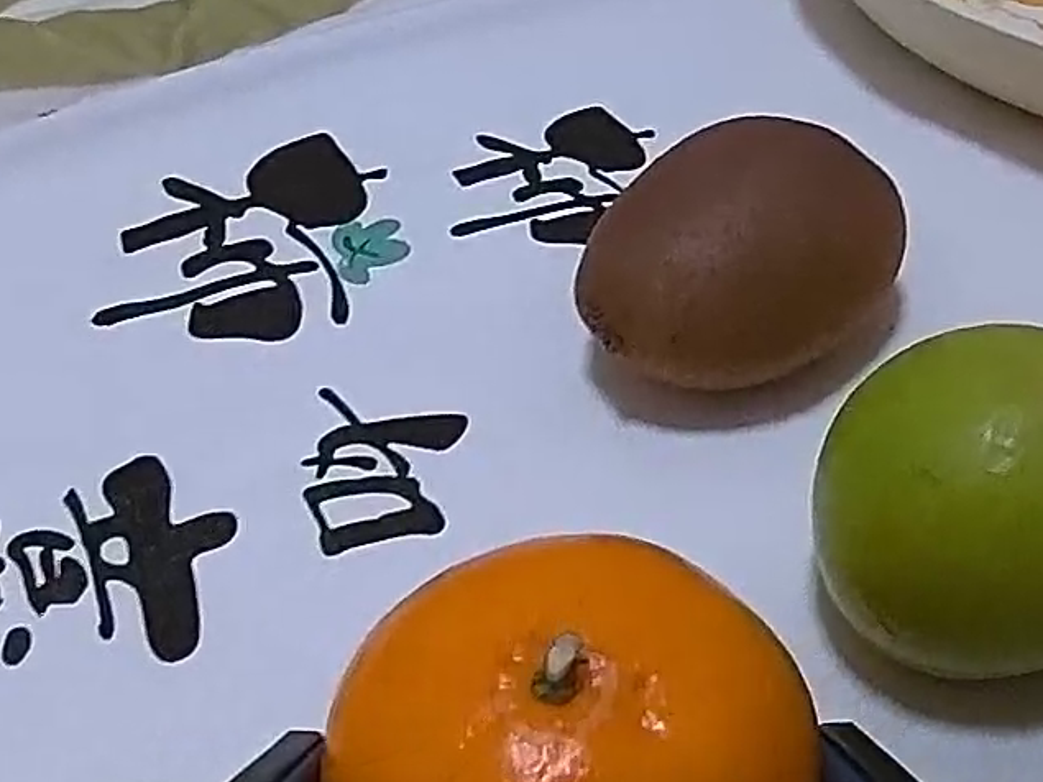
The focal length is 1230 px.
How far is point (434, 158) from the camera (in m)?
0.275
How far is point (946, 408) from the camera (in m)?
0.159
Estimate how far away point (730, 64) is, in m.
0.294
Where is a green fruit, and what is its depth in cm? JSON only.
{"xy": [989, 500], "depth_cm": 15.3}
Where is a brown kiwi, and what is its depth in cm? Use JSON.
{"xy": [739, 275], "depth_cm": 20.2}
